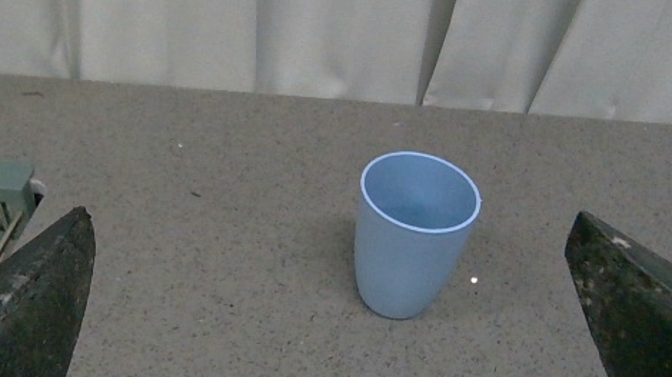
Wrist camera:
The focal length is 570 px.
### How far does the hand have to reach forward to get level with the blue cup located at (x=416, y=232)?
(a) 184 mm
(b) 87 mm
a

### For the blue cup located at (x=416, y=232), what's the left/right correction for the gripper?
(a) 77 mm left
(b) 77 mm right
b

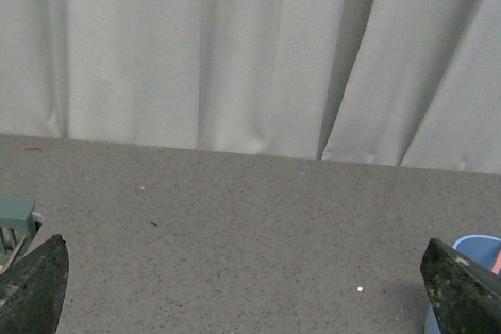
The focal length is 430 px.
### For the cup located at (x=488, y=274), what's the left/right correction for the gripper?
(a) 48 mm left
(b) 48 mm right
b

